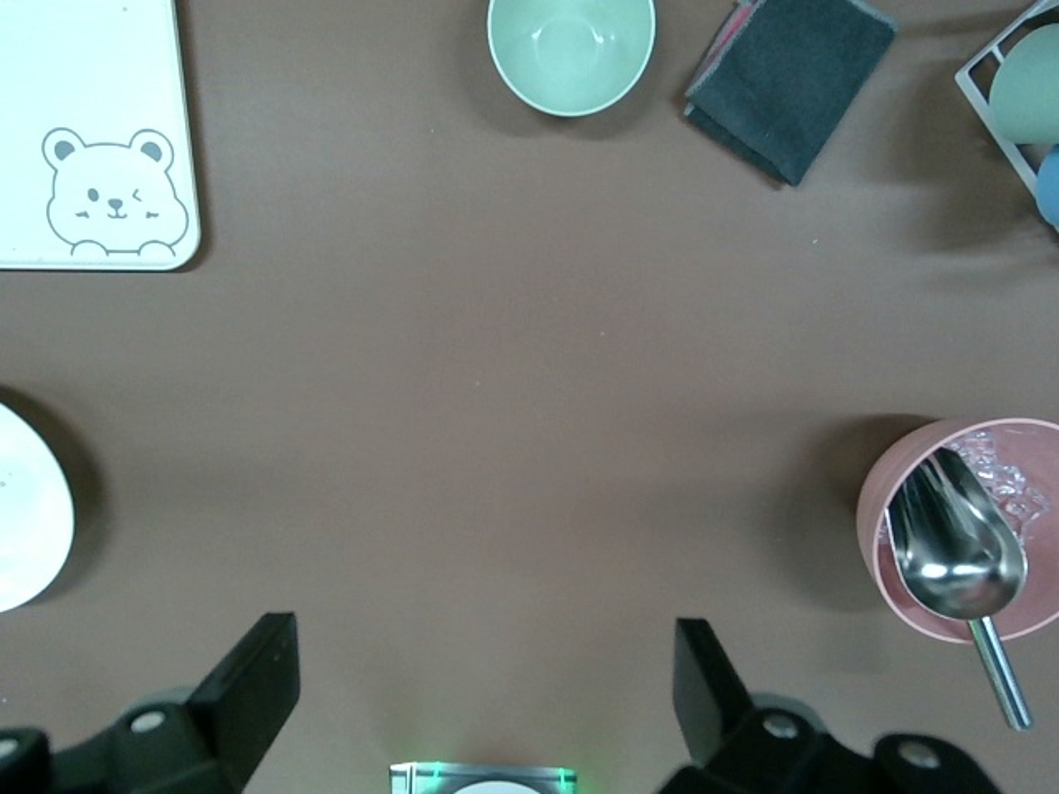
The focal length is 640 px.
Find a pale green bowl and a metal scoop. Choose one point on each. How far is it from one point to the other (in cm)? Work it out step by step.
Pale green bowl: pixel (571, 57), depth ≈ 49.7 cm
Metal scoop: pixel (962, 558), depth ≈ 53.0 cm
Difference across the image ≈ 51.8 cm
Depth difference = 53.0 − 49.7 = 3.3 cm
Straight-line distance = √(difference across the image² + depth difference²) = √(51.8² + 3.3²) = 51.9 cm
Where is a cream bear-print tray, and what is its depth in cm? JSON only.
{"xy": [96, 172], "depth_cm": 52.1}
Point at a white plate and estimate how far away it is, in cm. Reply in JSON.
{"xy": [35, 492], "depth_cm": 57.2}
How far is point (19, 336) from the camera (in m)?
0.555
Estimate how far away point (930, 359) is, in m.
0.565
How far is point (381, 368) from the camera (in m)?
0.564
